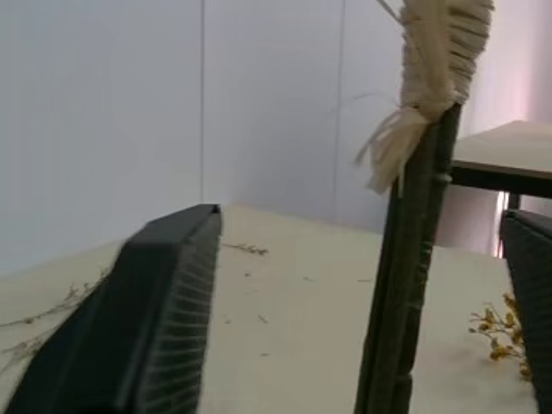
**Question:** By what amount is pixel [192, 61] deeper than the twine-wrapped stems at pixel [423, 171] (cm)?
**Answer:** approx. 67.1 centimeters

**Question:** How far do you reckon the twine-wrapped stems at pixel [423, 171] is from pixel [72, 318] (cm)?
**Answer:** approx. 5.4 centimeters

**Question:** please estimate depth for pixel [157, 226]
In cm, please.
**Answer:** approx. 9.0 centimeters

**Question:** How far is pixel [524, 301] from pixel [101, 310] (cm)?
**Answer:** approx. 6.1 centimeters

